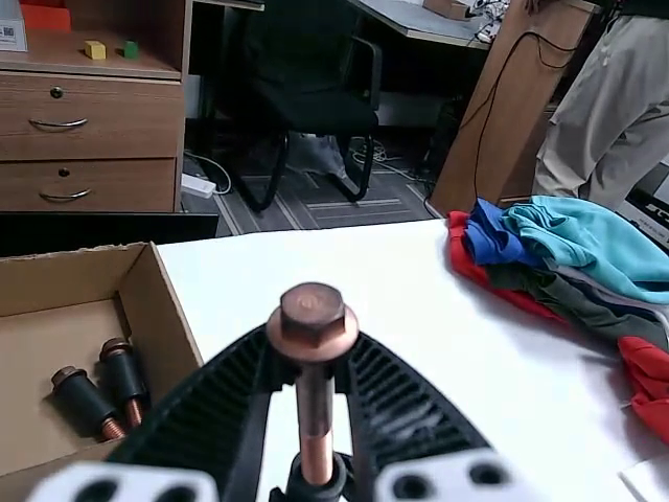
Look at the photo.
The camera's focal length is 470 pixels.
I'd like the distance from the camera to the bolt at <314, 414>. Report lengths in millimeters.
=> 128 millimeters.
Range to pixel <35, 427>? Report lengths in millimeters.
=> 294 millimeters.
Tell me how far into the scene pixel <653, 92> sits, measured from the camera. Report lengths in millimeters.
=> 1525 millimeters.
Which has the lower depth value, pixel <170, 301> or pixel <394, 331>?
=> Pixel <170, 301>.
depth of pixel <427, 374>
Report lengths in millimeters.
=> 400 millimeters.
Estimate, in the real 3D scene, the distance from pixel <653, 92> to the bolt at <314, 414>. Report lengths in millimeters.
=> 1825 millimeters.
